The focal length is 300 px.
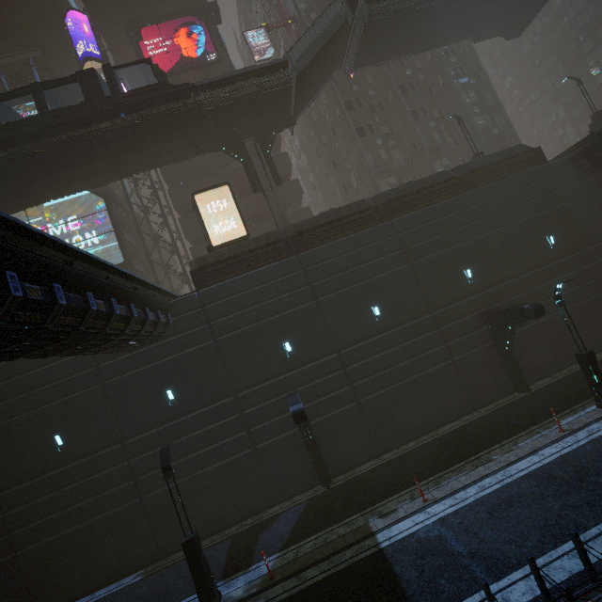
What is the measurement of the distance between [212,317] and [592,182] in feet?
83.1

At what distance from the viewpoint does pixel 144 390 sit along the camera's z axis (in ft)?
51.7

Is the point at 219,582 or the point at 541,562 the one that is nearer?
the point at 541,562

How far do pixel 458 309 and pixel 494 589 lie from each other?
12.8 m

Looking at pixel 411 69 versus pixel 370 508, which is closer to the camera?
pixel 370 508

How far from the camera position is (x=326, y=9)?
20812mm

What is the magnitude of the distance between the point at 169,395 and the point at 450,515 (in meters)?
13.4

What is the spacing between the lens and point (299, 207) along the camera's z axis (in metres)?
30.3

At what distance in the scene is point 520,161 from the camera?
19969 mm

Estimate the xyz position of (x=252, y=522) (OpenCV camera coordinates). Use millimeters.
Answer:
(-2381, 10890, 14797)

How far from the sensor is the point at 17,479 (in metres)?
14.8

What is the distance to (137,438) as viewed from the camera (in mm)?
15242

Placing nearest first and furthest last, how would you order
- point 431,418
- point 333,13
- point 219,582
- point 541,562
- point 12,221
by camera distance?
point 12,221 < point 541,562 < point 219,582 < point 431,418 < point 333,13

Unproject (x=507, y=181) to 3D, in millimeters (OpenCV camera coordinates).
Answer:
(12990, -7545, 18938)

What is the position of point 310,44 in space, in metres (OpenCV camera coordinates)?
(0.67, -17.34, 20.36)

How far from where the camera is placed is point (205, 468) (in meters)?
15.4

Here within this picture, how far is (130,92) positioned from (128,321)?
15.7 meters

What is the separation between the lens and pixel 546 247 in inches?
739

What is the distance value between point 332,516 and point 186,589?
20.9 ft

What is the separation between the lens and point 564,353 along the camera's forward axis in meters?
18.0

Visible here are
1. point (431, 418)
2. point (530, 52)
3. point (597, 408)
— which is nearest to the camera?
point (597, 408)

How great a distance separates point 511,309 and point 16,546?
26578 millimetres

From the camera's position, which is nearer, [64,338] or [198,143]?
[64,338]
